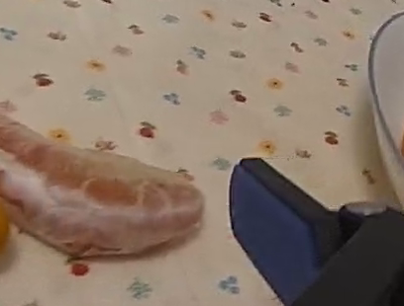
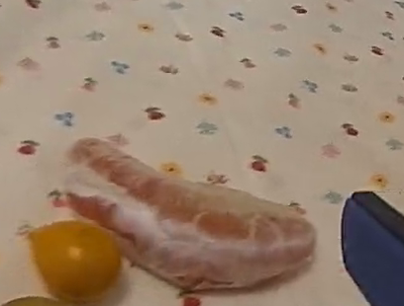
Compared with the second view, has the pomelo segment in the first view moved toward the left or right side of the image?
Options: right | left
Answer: left
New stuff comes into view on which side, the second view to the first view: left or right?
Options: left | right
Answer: right
